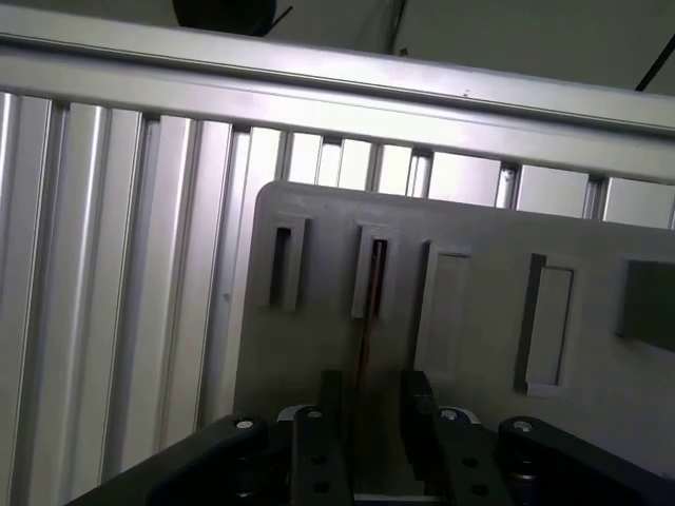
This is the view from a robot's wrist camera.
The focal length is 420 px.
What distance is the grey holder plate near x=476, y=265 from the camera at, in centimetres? Approximately 17.3 centimetres
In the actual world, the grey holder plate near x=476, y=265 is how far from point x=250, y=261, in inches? Approximately 3.7 inches
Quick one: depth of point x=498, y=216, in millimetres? Approximately 172 millimetres
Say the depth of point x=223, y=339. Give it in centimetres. Approximately 18.5 centimetres
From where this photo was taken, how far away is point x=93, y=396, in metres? Approximately 0.185 metres
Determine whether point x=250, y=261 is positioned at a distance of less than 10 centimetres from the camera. No
